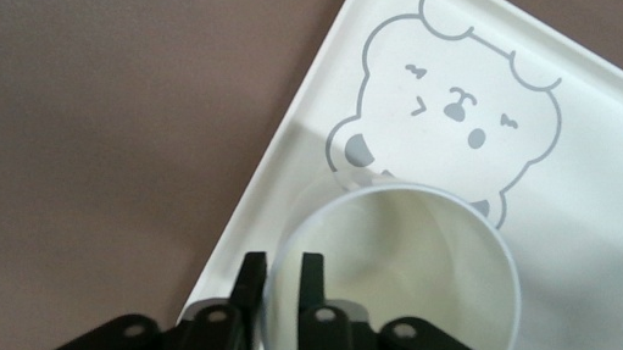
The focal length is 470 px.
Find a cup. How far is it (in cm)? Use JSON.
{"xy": [410, 250], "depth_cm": 20.3}
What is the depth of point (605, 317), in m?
0.233
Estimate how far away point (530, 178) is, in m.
0.224
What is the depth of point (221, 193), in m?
0.215
